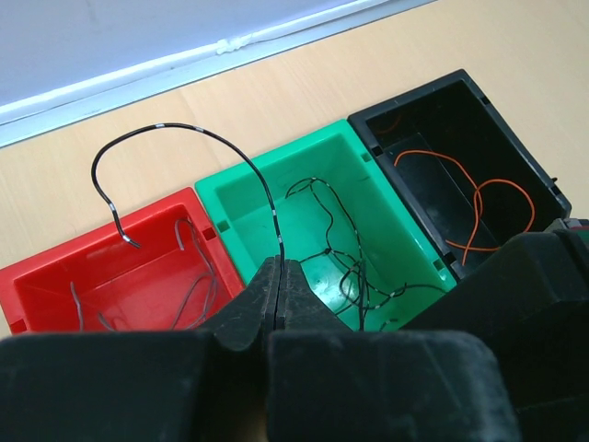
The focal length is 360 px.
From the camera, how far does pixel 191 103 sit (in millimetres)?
338

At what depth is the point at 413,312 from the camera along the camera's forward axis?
279 mm

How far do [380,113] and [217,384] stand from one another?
0.257 meters

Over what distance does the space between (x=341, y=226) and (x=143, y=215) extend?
163 mm

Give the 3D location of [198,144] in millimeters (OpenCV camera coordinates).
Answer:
(-89, -74, 325)

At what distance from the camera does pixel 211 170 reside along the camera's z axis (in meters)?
0.319

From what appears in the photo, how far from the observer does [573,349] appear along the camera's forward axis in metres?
0.093

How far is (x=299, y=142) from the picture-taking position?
9.90 inches

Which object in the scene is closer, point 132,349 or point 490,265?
point 132,349

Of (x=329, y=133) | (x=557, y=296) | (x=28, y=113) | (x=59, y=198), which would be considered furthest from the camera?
(x=28, y=113)

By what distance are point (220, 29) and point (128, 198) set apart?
197 millimetres

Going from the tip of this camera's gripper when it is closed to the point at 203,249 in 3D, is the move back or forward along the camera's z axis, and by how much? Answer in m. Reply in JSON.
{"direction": "forward", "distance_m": 0.102}

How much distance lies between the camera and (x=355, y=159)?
0.257 metres

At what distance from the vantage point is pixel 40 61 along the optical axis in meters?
0.296

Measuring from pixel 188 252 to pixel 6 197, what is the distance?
0.153 m

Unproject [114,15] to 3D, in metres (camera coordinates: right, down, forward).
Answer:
(-0.151, -0.174, 0.294)

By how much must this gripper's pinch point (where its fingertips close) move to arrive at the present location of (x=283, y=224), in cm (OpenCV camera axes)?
(-0.5, -1.8, 15.8)

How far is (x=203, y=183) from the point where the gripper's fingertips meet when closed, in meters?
0.105

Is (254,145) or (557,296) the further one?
(254,145)

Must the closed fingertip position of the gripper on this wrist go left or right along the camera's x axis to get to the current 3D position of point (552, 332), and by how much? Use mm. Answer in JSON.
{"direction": "right", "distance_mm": 75}

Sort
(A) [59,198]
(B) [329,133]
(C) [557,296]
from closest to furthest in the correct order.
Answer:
(C) [557,296] < (B) [329,133] < (A) [59,198]

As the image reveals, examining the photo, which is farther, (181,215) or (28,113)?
(28,113)

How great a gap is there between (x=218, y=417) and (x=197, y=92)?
34.4 cm

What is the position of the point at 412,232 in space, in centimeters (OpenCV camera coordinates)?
(7.8, 0.4, 24.2)

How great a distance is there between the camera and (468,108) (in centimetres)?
30.0

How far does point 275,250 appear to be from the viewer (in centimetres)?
30.0

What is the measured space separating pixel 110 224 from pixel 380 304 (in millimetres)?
209
